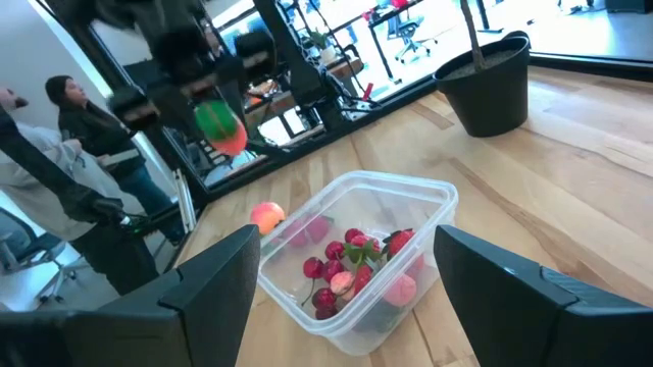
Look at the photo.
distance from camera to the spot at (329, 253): 362 millimeters
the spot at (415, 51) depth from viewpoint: 4468 millimeters
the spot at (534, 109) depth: 467 millimeters
